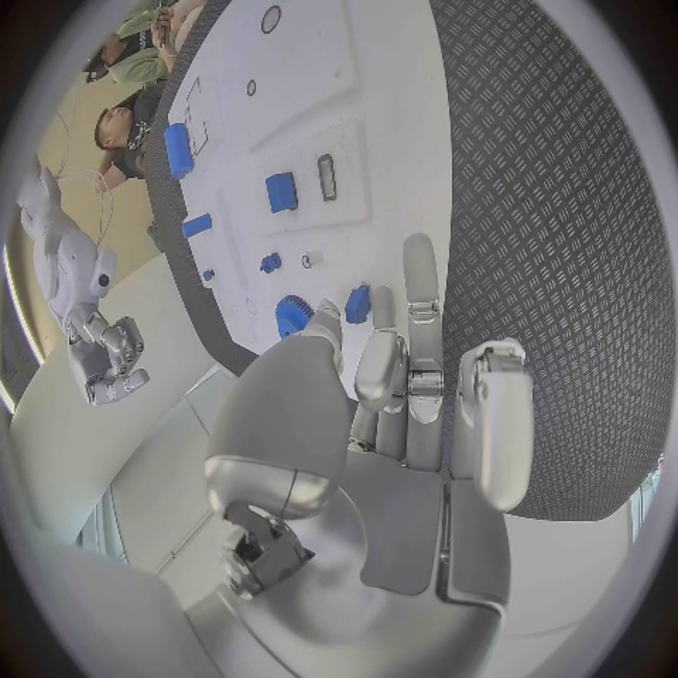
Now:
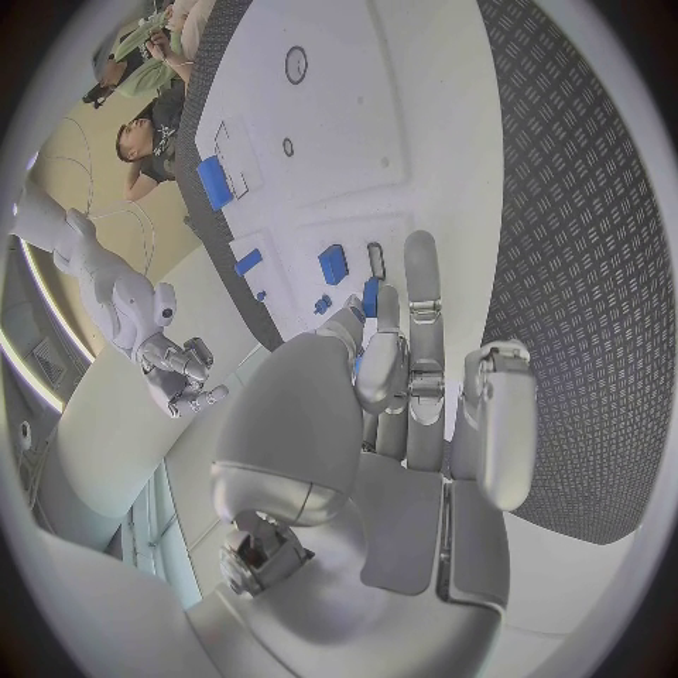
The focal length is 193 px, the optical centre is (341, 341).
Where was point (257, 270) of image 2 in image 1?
[205, 240]
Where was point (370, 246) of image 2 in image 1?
[321, 161]
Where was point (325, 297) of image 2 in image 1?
[274, 254]
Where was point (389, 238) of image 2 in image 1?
[339, 148]
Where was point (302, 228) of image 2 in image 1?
[255, 171]
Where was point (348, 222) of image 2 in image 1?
[299, 145]
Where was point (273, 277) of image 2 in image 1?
[222, 250]
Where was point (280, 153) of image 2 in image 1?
[243, 95]
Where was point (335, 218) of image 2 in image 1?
[287, 145]
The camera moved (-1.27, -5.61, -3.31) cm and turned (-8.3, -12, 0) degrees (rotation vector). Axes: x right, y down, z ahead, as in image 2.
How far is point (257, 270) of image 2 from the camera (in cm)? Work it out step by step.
Same point in image 1: (205, 240)
Lens distortion: too large to triangulate
Depth by eye ≈ 26.5 cm
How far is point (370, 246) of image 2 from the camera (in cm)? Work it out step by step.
Same point in image 1: (321, 161)
Lens distortion: too large to triangulate
Depth by eye ≈ 12.2 cm
